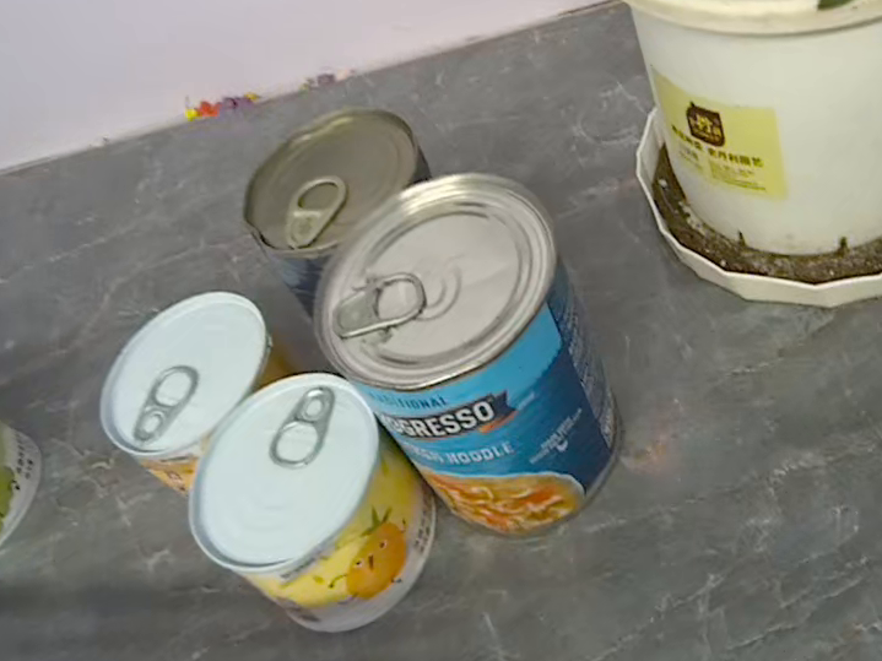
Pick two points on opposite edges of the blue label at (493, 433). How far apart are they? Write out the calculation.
Actual size: about 7.3 cm
Edges: (423, 473), (602, 373)
Size in pixels = sqrt((602 - 423)^2 + (473 - 373)^2) = 205 px
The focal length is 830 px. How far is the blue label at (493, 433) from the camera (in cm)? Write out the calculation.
Distance = focal length * actual size / size in pixels = 830 * 7.3 / 205 = 29.6 cm
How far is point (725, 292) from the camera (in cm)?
38.0
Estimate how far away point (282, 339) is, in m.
0.431
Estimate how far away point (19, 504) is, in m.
0.401
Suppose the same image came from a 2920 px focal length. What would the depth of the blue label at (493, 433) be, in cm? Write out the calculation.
Distance = focal length * actual size / size in pixels = 2920 * 7.3 / 205 = 104.0 cm
